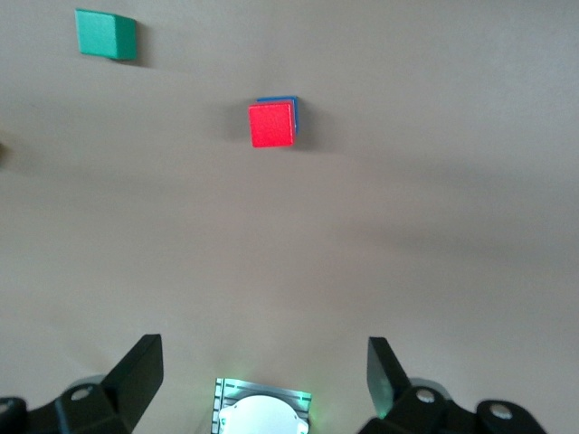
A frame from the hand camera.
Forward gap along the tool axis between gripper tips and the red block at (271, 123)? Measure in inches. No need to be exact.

10 in.

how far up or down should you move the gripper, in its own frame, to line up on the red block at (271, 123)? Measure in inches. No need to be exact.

Up 6 in.

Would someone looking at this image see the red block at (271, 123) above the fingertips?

Yes.

